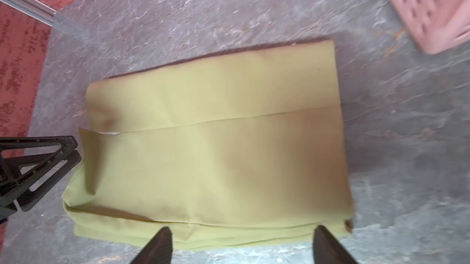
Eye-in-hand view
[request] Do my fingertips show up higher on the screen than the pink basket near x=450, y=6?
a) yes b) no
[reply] b
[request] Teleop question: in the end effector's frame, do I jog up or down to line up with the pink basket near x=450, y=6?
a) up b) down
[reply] a
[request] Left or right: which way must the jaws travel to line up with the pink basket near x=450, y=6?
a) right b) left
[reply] a
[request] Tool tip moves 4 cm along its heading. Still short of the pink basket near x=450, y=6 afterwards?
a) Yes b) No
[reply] a
